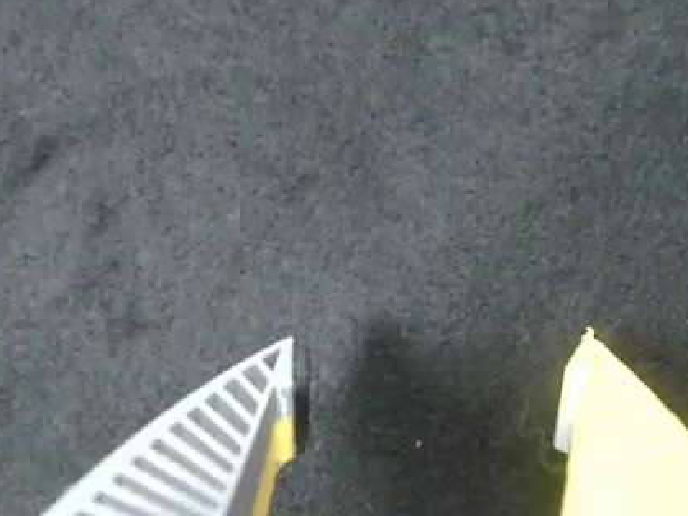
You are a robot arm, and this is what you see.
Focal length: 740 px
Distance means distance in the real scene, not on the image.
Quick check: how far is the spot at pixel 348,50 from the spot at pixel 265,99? 0.018 meters
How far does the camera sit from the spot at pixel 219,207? 0.144 meters
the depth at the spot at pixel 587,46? 0.135 meters
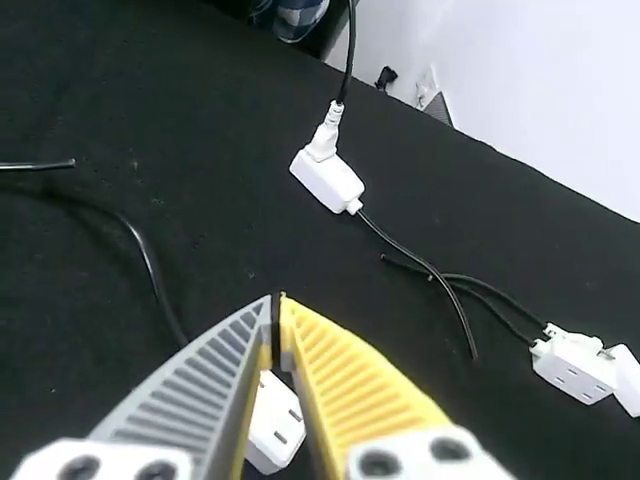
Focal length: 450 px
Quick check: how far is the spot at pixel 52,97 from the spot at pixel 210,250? 0.131 meters
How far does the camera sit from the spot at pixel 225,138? 0.311 meters
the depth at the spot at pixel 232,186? 0.288 meters
